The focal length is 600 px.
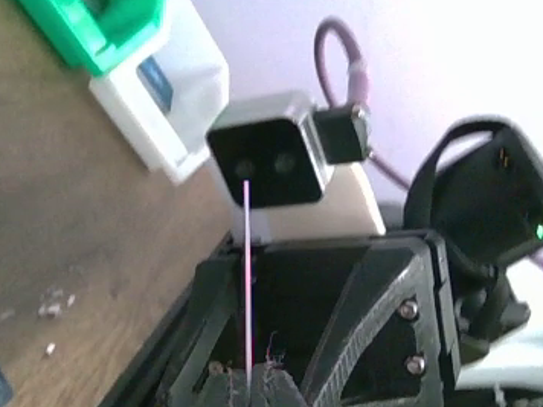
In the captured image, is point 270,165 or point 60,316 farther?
point 60,316

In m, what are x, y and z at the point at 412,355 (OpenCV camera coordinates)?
(0.050, 0.055, 0.218)

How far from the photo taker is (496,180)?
0.28 metres

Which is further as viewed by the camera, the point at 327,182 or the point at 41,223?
the point at 41,223

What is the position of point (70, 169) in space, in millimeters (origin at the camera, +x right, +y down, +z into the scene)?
(-147, -25, 431)

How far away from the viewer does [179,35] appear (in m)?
0.62

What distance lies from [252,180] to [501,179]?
0.12 m

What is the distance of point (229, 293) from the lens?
233 millimetres

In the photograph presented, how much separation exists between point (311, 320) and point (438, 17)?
0.55 m

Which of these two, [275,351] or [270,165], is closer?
[270,165]

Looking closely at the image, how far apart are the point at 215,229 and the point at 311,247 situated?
0.43 m

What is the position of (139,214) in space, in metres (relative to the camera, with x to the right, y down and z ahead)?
(-0.112, 0.009, 0.505)

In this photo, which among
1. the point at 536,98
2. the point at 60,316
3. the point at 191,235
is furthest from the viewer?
the point at 536,98

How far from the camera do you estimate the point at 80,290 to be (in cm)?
38.7

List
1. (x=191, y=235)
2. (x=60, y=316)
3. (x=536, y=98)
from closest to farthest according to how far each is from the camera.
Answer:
1. (x=60, y=316)
2. (x=191, y=235)
3. (x=536, y=98)

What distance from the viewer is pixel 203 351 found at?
0.21 metres

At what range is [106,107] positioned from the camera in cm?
50.9

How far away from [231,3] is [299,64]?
11.2 cm

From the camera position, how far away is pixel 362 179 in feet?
0.79

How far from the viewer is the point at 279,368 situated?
0.26 metres

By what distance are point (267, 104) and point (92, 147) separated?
0.911ft

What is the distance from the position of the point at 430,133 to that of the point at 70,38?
0.45 metres

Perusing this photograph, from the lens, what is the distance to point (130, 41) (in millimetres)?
471
